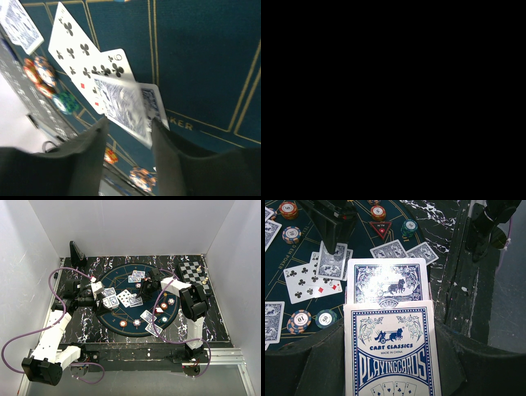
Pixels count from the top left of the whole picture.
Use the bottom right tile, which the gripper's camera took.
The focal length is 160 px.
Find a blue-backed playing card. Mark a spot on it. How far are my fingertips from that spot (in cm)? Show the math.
Where the fingertips would meet: at (390, 318), depth ≈ 14.9 cm
Blue-backed playing card: at (383, 281), depth ≈ 12.2 cm
Forward = object depth − fingertip depth = 12.2 − 14.9 = -2.7 cm
Right of the fingertips ≈ -0.5 cm
Down from the fingertips ≈ -3.2 cm
Straight-line distance = √(forward² + right² + down²) = √((-2.7)² + (-0.5)² + (-3.2)²) = 4.2 cm
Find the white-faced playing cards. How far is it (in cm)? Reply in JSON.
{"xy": [303, 281], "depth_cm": 36.6}
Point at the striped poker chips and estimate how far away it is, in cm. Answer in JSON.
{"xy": [300, 321], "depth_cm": 32.8}
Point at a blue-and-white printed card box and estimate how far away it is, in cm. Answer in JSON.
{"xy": [391, 355], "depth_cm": 10.7}
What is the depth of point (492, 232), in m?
0.525
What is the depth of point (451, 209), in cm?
52.2
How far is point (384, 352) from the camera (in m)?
0.108
